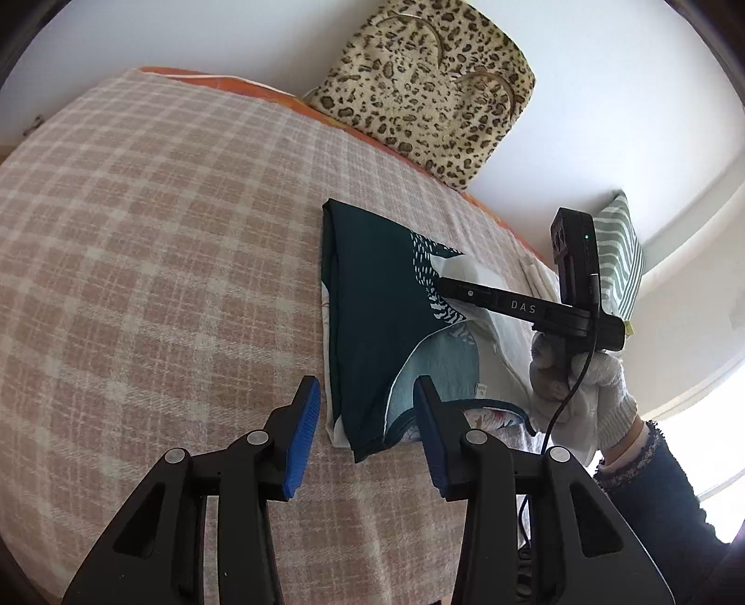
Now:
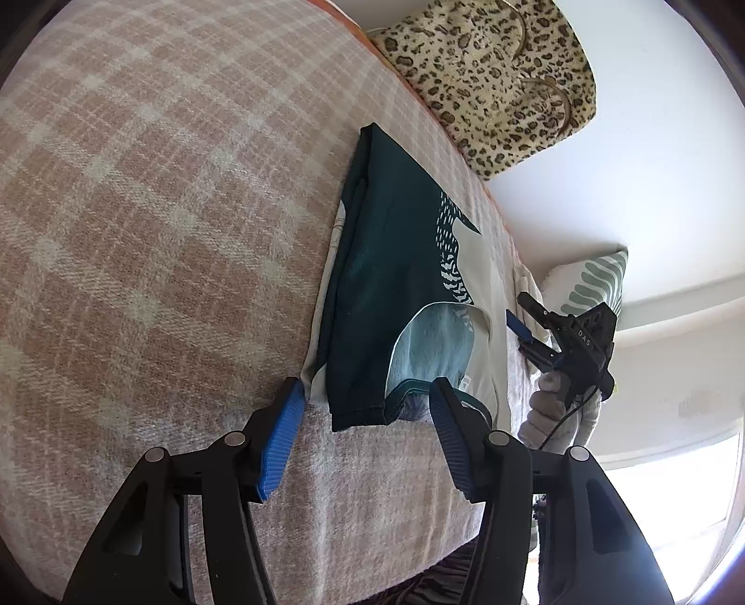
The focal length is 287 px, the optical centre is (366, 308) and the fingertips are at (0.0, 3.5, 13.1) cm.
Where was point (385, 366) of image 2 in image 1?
[384, 404]
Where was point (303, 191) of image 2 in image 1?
[289, 286]
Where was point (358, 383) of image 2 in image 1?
[364, 423]
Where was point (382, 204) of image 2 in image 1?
[356, 271]
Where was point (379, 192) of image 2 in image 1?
[349, 262]
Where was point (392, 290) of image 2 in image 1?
[383, 340]
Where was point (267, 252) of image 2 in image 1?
[275, 345]
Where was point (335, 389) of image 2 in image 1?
[350, 432]
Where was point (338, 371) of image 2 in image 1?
[350, 418]
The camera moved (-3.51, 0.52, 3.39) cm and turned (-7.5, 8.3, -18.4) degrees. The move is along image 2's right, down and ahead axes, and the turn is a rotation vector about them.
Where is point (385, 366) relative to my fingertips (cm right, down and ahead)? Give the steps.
Same point in image 1: (384, 404)
Lens distortion: small
With the camera's turn undone = (384, 404) rotated by (7.5, -8.3, 18.4) degrees = (319, 359)
Parallax in x = 319 - 385 = -66 px
Pixels from centre = 319 - 366 = -47 px
Depth = (focal length * move right - pixels from centre * move ahead) / parallax = (287 * (-3.51) - (-47) * 3.39) / (-66) = (-1007.37 - (-159.33)) / (-66) = -848.04 / (-66) = 12.8 cm
Right of the camera = (x - centre x) * depth / focal length = (385 - 366) * 12.8 / 287 = 0.8 cm
Down from the camera = (y - centre y) * depth / focal length = (366 - 308) * 12.8 / 287 = 2.6 cm
Offset = (right, down, depth) - fingertips = (0.8, 2.6, 12.8) - (0.0, 3.5, 13.1) = (0.8, -0.9, -0.3) cm
Is that point where the fingertips would close? yes
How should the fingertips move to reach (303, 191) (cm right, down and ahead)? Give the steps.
Same point in image 1: (289, 286)
Lens distortion: small
With the camera's turn undone = (289, 286) rotated by (7.5, -8.3, 18.4) degrees = (259, 214)
Parallax in x = 259 - 303 = -44 px
Pixels from centre = 259 - 366 = -107 px
Depth = (focal length * move right - pixels from centre * move ahead) / parallax = (287 * (-3.51) - (-107) * 3.39) / (-44) = (-1007.37 - (-362.73)) / (-44) = -644.64 / (-44) = 14.7 cm
Right of the camera ≈ -3.5 cm
Down from the camera ≈ -6.5 cm
Offset = (right, down, depth) - fingertips = (-3.5, -6.5, 14.7) - (0.0, 3.5, 13.1) = (-3.5, -10.0, 1.6) cm
Is that point where the fingertips would close? no
